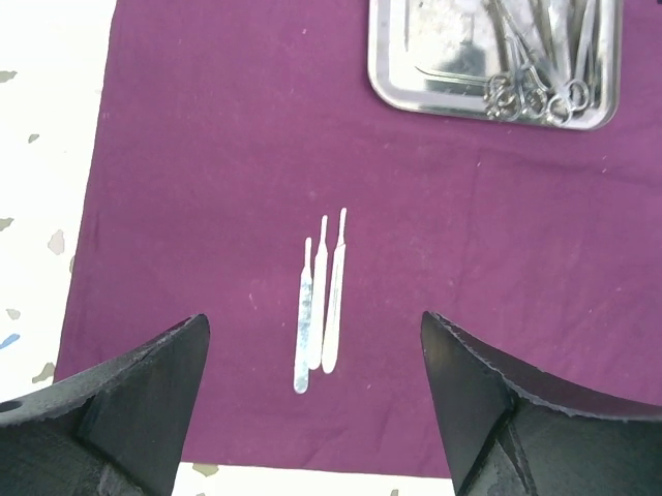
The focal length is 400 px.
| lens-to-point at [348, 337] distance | 13.2 in. |
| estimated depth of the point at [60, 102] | 11.5 in. |
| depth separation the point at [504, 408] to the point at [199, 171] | 9.2 in. |
